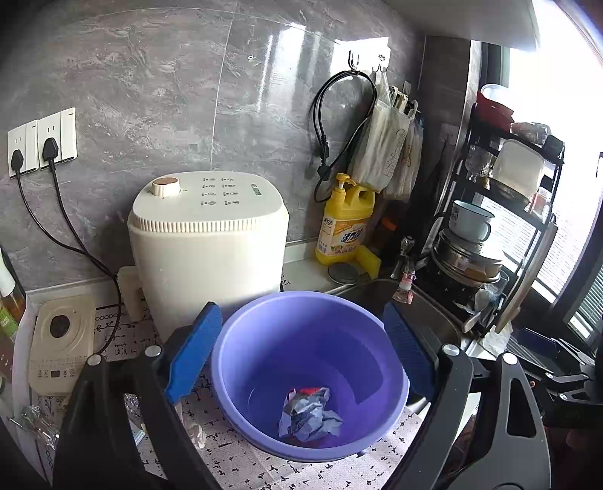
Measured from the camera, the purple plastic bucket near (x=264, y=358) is 28.9 centimetres away.
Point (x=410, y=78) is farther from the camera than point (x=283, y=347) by 22.6 centimetres.
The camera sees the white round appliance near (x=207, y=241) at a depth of 20.9 centimetres.
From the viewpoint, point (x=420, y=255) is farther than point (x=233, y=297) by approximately 37.1 centimetres.
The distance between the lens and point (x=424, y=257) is 63.2 centimetres.
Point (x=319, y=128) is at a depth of 46.5 centimetres.
